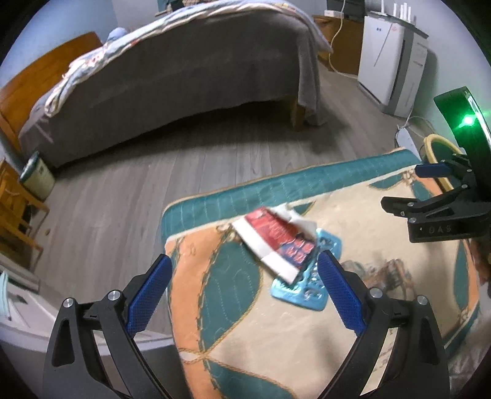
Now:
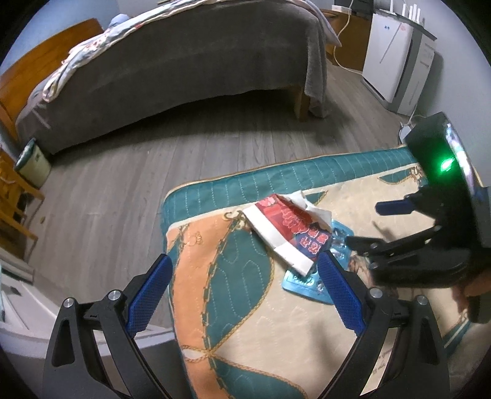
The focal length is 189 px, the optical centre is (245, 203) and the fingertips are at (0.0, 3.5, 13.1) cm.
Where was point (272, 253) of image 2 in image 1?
[260, 262]
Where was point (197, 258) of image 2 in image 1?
[192, 267]
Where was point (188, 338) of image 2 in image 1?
[184, 341]
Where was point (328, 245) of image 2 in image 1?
[315, 254]
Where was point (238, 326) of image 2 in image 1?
[230, 330]
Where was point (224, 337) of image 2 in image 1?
[217, 340]
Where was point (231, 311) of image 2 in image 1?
[223, 316]
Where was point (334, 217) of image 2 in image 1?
[322, 226]
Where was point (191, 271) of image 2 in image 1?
[186, 279]
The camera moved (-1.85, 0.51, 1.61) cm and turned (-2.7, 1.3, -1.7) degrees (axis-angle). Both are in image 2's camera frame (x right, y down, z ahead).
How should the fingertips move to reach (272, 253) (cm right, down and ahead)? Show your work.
Same point in image 1: (260, 262)
Lens distortion: small
Without the rotation = (260, 262) rotated by (2.7, -1.3, 1.7) degrees = (254, 253)
Parallax in x = 254 - 272 = -18 px
Pixels from centre = 254 - 245 = 9 px
Depth = (focal length * move right - pixels from centre * move ahead) / parallax = (189 * (-1.85) - 9 * 1.61) / (-18) = (-349.65 - 14.49) / (-18) = -364.14 / (-18) = 20.2 cm
Right of the camera ≈ 3.0 cm
Down from the camera ≈ 5.5 cm
From the fingertips = (right, down, depth) - fingertips = (3.0, 5.5, 20.2) - (0.0, 3.5, 13.1) = (3.0, 2.0, 7.1) cm
If I closed now, would that point be between the fingertips? no
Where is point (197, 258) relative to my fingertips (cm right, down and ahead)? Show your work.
Same point in image 1: (192, 267)
Lens distortion: too large to triangulate
Estimated depth ≈ 20.8 cm
Right of the camera ≈ -5.6 cm
Down from the camera ≈ 6.4 cm
From the fingertips = (right, down, depth) - fingertips = (-5.6, 6.4, 20.8) - (0.0, 3.5, 13.1) = (-5.6, 2.9, 7.7) cm
If I closed now, would that point be between the fingertips? no
